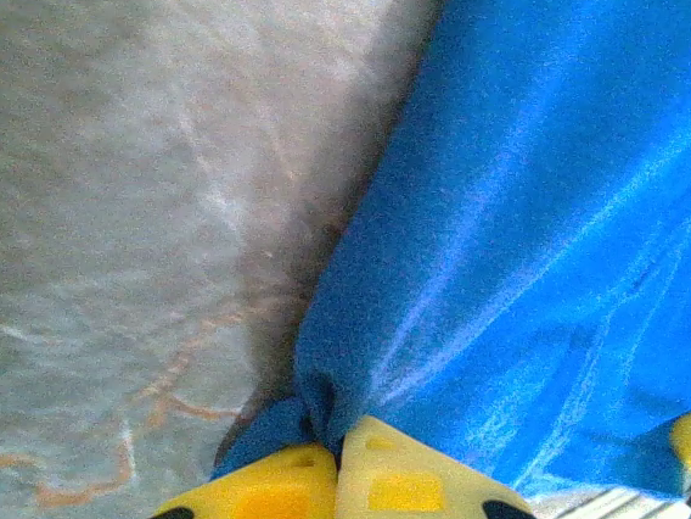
Less than 6.9 centimetres between the lens and point column 681, row 189? (Y/N) N
Depth to point column 496, row 98, please. (in centimeters) Tell me briefly. 7.8 centimetres or so.
Kindly provide the distance between point column 496, row 98 and point column 661, row 456. (in centimeters) Tell me briefly. That's roughly 18.8 centimetres.
Which is the more distant of point column 90, row 392 and point column 661, row 456? Tell me briefly. Point column 661, row 456 sits farther back.
